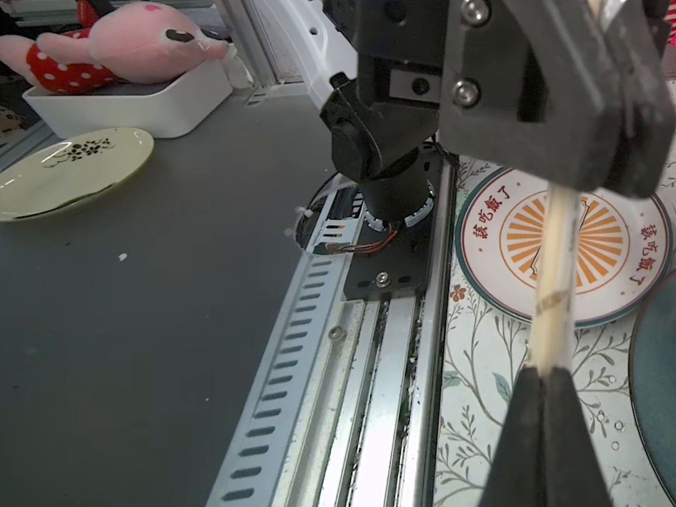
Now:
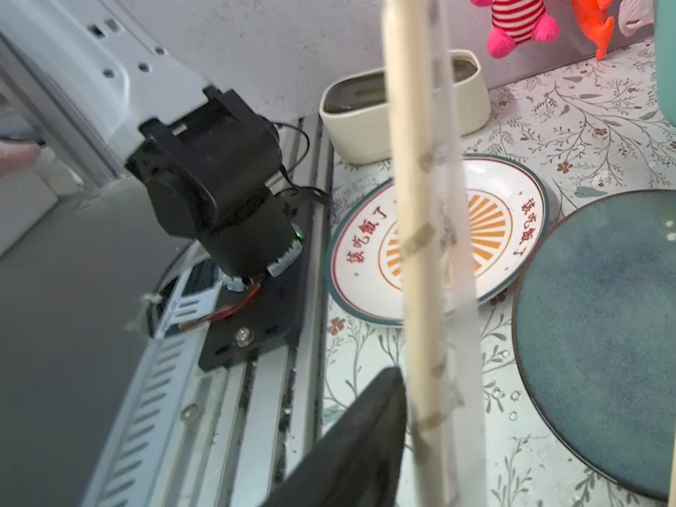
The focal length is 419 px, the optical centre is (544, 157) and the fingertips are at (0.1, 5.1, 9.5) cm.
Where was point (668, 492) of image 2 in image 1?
out of view
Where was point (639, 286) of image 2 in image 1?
out of view
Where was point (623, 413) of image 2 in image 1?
out of view
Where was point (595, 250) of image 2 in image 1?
out of view
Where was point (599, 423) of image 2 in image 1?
out of view
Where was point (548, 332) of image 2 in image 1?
[661, 377]
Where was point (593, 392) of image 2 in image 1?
out of view
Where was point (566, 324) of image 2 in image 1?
out of view
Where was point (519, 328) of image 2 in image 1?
[634, 366]
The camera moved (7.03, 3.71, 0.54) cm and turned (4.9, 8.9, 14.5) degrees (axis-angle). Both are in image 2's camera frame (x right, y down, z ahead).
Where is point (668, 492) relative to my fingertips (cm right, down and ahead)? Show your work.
In image 1: out of view, so can't triangulate
Depth by eye ≈ 19.9 cm
Right of the camera ≈ 5.9 cm
Down from the camera ≈ 14.9 cm
Offset = (right, down, depth) − fingertips = (5.9, 14.9, 19.9) − (0.1, 5.1, 9.5) = (5.8, 9.8, 10.4) cm
Between the fingers? no
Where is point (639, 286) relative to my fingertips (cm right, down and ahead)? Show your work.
In image 1: out of view, so can't triangulate
Depth by eye ≈ 31.6 cm
Right of the camera ≈ 7.2 cm
Down from the camera ≈ 9.1 cm
Offset = (right, down, depth) − fingertips = (7.2, 9.1, 31.6) − (0.1, 5.1, 9.5) = (7.1, 4.0, 22.1) cm
Between the fingers? no
